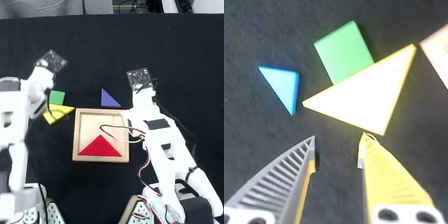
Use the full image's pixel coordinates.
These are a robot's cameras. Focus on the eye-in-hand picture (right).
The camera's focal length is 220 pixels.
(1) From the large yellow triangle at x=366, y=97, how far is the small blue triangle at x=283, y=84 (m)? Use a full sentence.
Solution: In the real scene, the large yellow triangle at x=366, y=97 and the small blue triangle at x=283, y=84 are separated by 0.069 meters, point to point.
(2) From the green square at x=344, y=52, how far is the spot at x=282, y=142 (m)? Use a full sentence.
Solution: In the real scene, the green square at x=344, y=52 and the spot at x=282, y=142 are separated by 0.098 meters, point to point.
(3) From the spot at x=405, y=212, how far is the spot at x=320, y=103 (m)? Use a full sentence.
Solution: In the real scene, the spot at x=405, y=212 and the spot at x=320, y=103 are separated by 0.116 meters, point to point.
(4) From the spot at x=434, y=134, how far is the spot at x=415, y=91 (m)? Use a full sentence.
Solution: In the real scene, the spot at x=434, y=134 and the spot at x=415, y=91 are separated by 0.037 meters, point to point.
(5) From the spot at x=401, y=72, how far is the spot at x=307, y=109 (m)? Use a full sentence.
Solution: In the real scene, the spot at x=401, y=72 and the spot at x=307, y=109 are separated by 0.081 meters, point to point.
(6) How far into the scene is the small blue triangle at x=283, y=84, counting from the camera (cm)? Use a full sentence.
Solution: The estimated depth of the small blue triangle at x=283, y=84 from the camera is 18.2 centimeters.
